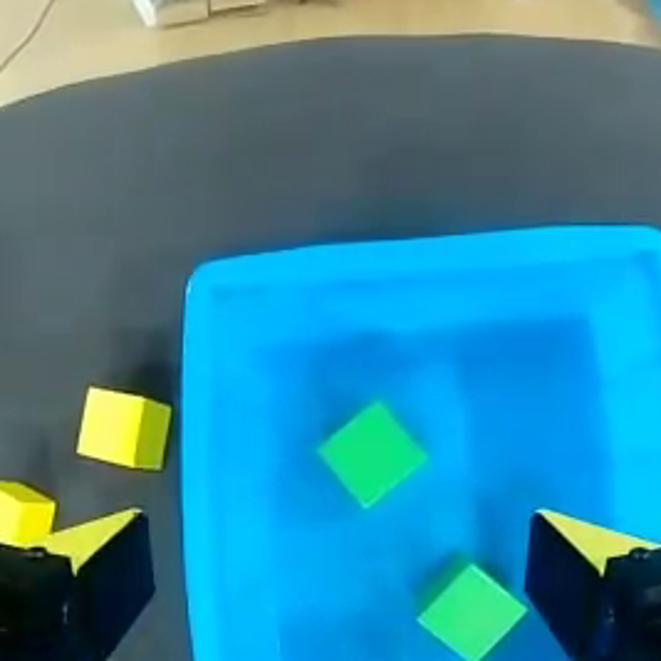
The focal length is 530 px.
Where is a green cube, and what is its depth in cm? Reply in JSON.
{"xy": [372, 451], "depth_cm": 18.3}
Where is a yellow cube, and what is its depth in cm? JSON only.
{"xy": [125, 429], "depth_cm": 20.1}
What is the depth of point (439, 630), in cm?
16.2
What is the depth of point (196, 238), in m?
0.255
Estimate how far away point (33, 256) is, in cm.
26.5
